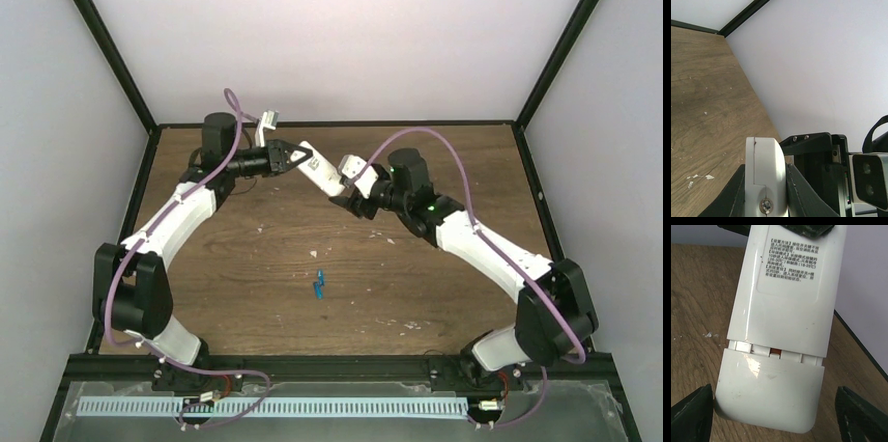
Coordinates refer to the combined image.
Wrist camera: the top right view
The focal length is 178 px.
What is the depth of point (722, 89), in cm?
57.9
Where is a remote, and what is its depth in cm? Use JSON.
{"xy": [764, 167], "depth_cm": 8.2}
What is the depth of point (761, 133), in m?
0.658
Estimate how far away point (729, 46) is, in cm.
74.2
